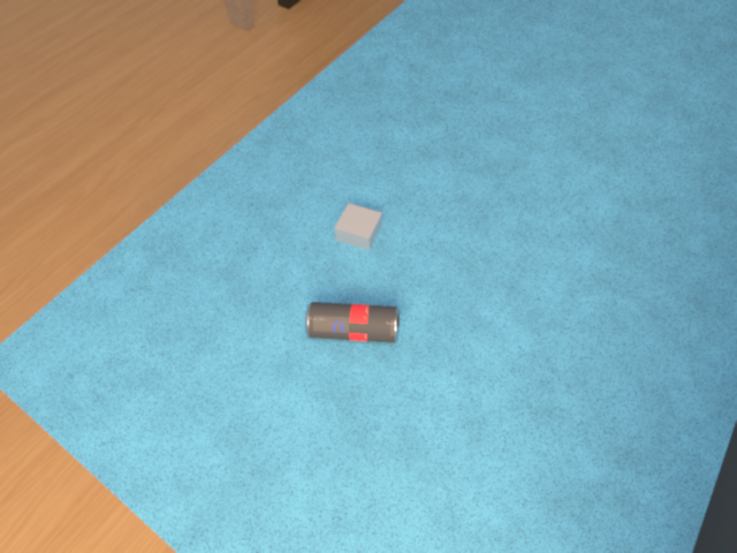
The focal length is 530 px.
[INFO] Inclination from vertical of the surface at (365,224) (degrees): 90 degrees
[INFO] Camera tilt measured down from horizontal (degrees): 56 degrees
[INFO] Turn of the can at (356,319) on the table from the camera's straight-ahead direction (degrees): 82 degrees
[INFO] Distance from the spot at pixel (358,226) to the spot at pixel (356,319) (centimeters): 18.7 centimetres
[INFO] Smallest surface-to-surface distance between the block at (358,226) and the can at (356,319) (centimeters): 12.4 centimetres
